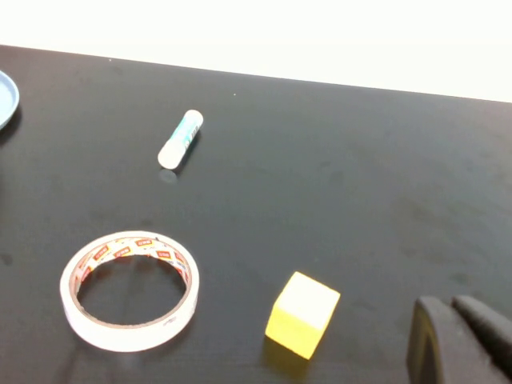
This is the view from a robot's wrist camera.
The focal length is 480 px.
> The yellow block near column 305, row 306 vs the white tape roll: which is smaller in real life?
The yellow block.
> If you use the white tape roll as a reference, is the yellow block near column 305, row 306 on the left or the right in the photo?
Right.
